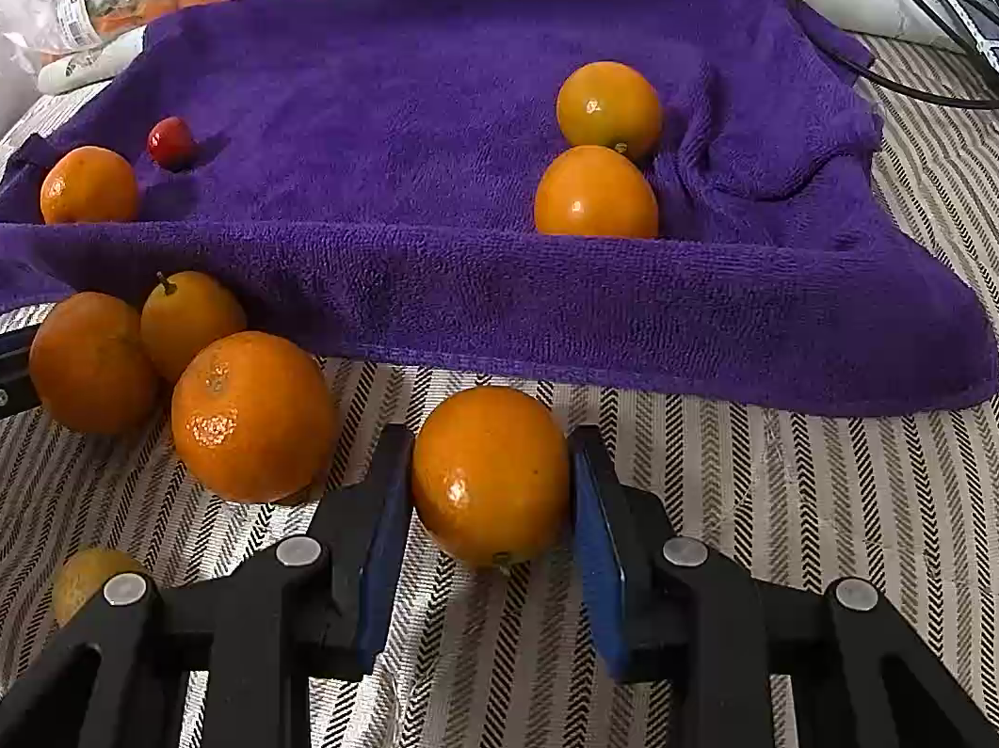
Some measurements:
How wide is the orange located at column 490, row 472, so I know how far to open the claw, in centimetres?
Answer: 3.0 centimetres
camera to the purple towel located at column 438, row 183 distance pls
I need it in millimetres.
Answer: 192 millimetres
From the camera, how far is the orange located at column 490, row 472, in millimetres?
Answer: 100 millimetres
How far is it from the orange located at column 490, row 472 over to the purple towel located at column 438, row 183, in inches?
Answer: 4.6 inches
